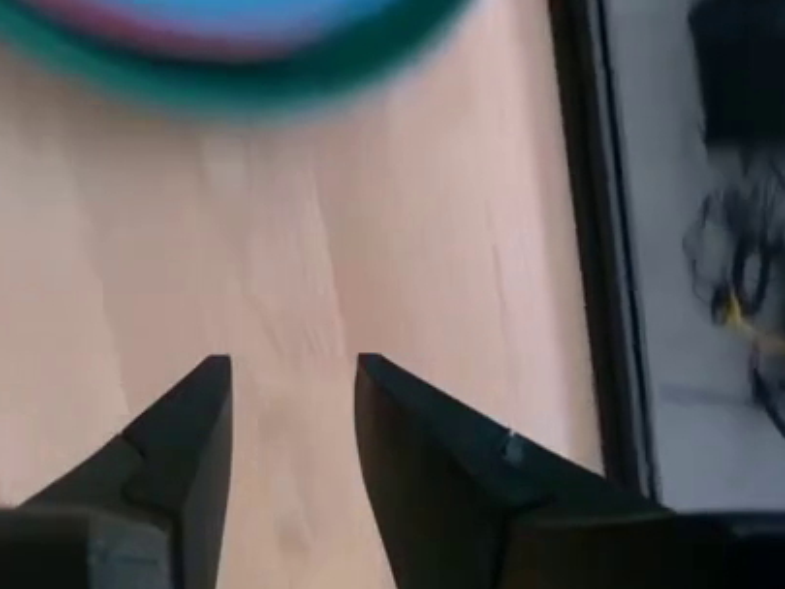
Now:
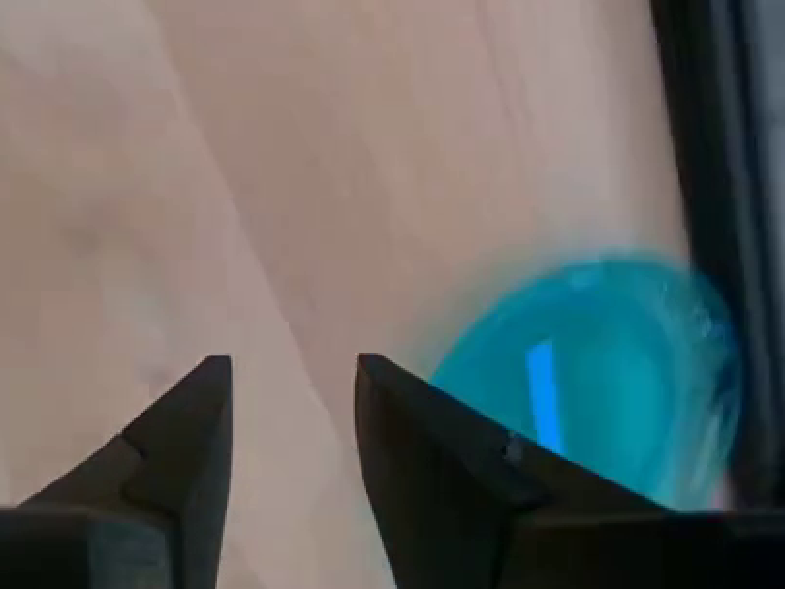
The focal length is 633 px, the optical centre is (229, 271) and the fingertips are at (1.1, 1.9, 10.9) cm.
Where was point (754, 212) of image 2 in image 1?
[644, 442]
